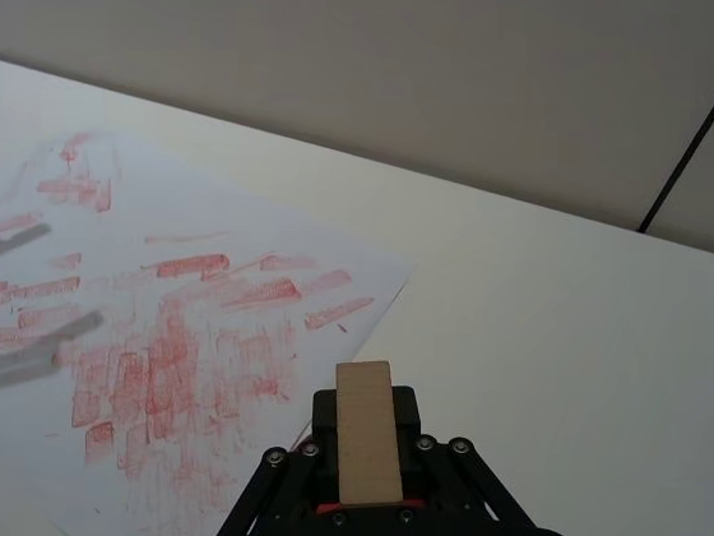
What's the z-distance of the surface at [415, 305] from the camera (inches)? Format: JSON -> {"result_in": 11.5}
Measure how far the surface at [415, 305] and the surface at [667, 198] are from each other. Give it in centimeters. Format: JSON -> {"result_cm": 17.4}
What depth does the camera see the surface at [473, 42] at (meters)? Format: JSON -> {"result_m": 0.294}
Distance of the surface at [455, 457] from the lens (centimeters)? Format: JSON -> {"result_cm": 14.0}
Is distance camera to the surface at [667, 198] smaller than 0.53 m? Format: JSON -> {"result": true}
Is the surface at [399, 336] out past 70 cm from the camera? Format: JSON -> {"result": false}
